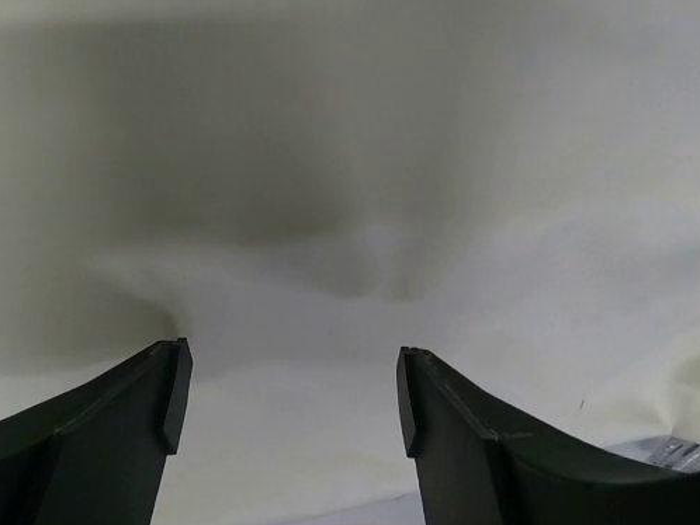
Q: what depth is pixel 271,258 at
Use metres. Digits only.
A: 0.142
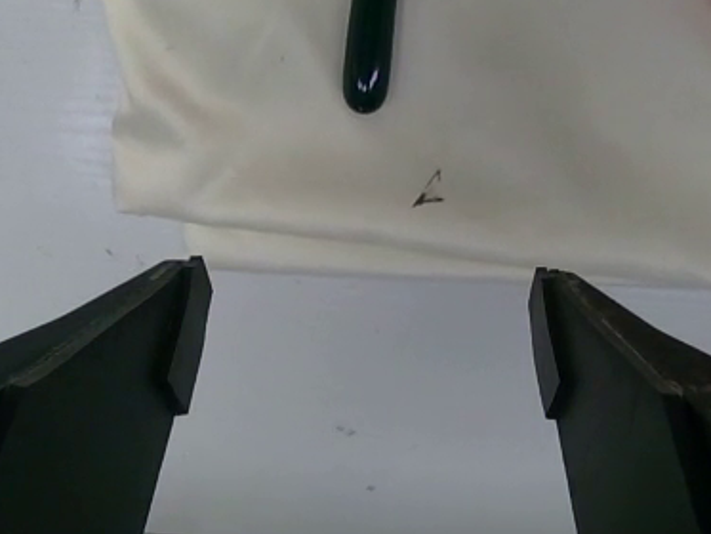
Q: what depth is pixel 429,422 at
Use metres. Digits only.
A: 0.343
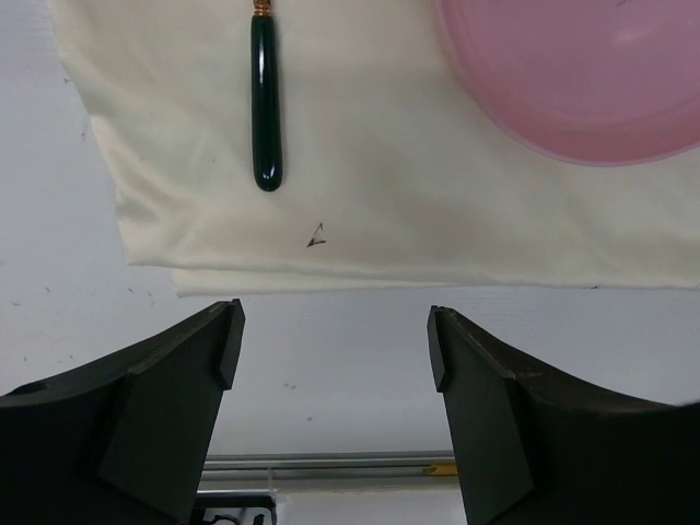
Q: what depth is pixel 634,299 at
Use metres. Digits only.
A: 0.295
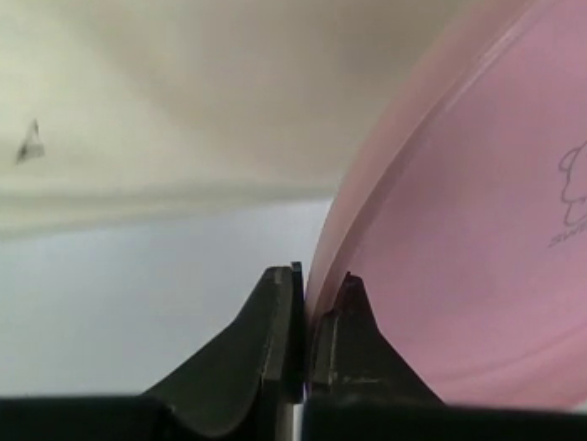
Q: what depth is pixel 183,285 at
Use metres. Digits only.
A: 0.316
